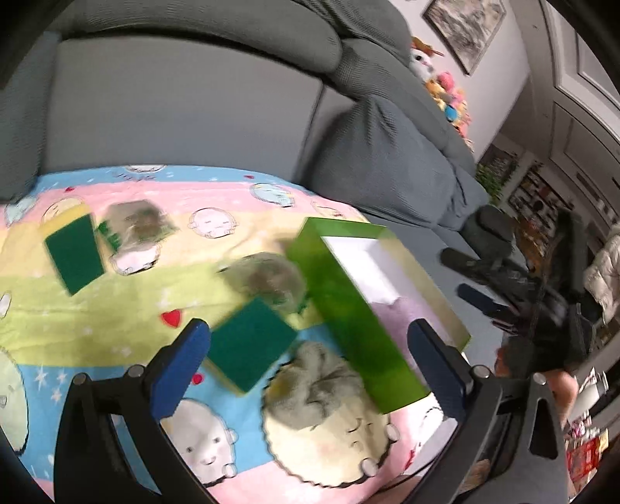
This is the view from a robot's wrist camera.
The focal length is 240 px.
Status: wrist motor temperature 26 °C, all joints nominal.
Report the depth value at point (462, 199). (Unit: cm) 104 cm
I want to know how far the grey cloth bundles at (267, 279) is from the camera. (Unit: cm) 25 cm
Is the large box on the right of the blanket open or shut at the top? The large box is open at the top.
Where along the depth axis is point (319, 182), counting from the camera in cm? 64 cm
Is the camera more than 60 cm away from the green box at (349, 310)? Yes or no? no
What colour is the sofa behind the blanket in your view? Dark grey
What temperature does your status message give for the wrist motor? The wrist motor temperature is 26 °C.
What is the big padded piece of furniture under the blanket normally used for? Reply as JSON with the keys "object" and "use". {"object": "sofa", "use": "sitting or lounging on"}
